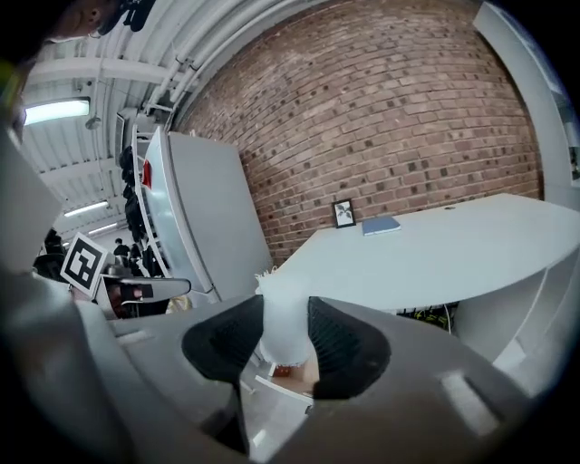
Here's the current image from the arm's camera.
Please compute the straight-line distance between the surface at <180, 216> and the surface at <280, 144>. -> Approx. 27.6 inches.
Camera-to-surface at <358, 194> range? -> Approx. 26.5 inches.
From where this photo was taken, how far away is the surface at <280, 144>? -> Approx. 30.8 inches.
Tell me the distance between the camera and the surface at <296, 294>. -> Approx. 3.9 inches.
